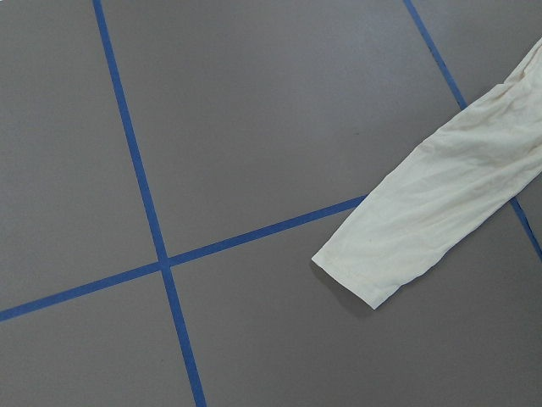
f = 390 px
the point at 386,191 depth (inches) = 17.9
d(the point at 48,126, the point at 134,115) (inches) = 3.9
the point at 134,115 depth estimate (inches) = 18.6
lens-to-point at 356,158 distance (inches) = 18.4
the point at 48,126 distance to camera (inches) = 18.3
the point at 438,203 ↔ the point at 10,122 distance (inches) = 20.0
